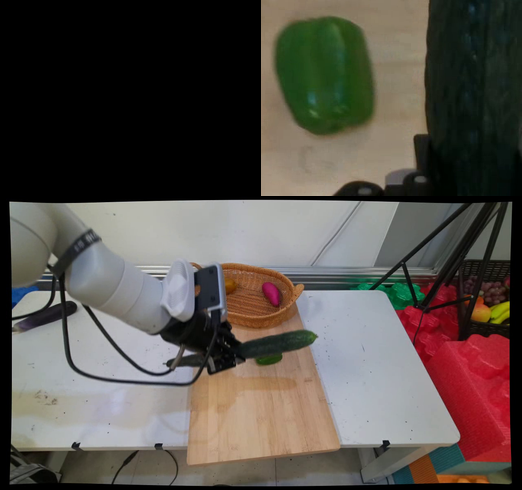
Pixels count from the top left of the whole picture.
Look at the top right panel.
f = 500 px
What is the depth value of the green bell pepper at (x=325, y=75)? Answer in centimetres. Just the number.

36.3

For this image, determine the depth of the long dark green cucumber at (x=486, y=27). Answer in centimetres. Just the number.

14.0

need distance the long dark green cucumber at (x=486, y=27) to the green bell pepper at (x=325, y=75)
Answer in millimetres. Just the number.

234

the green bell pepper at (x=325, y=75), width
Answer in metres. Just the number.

0.075

